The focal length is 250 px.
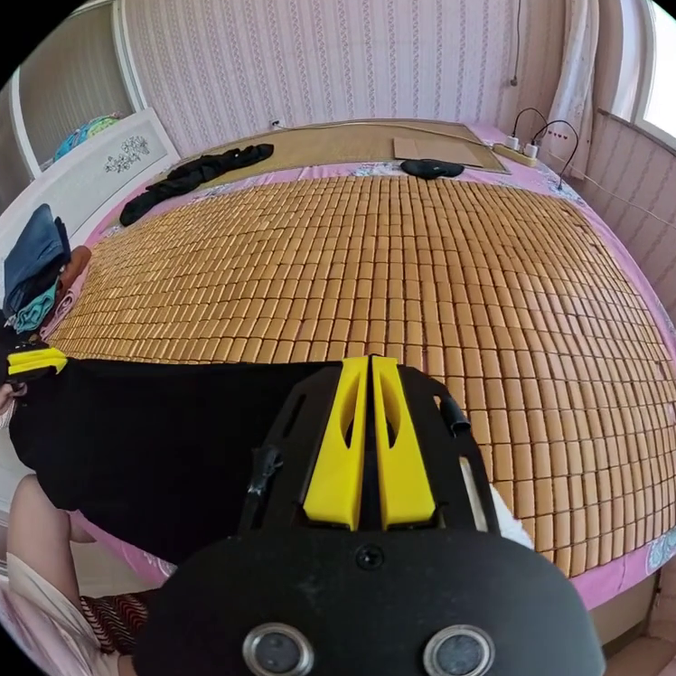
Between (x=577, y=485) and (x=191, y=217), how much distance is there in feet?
3.546

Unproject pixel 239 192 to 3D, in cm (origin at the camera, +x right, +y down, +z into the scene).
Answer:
(-33.0, -47.3, 73.7)

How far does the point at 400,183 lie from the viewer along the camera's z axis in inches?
23.59

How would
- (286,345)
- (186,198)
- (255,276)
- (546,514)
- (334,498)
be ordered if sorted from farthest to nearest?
(186,198)
(255,276)
(286,345)
(546,514)
(334,498)

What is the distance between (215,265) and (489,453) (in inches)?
23.07

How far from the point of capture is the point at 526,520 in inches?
6.75

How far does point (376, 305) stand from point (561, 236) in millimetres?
502

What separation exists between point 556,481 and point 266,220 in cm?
72.6

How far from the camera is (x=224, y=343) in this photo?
14.72 inches

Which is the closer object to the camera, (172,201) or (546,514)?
(546,514)

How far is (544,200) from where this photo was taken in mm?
519

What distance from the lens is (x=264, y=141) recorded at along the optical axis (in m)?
1.183

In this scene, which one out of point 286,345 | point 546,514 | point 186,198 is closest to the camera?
point 546,514

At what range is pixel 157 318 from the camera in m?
0.459

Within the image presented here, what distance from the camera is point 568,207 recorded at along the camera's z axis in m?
0.495

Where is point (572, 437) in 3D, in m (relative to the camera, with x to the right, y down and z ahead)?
(0.281, 0.117, 0.204)

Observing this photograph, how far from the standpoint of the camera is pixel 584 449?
192 millimetres

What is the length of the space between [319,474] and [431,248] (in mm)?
445

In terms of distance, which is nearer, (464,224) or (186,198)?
(464,224)

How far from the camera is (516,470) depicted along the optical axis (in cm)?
20.5

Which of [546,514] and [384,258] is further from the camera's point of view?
[384,258]

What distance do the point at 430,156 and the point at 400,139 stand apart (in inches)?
9.80

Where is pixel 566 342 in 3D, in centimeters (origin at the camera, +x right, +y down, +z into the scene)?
(33.8, -0.1, 28.0)
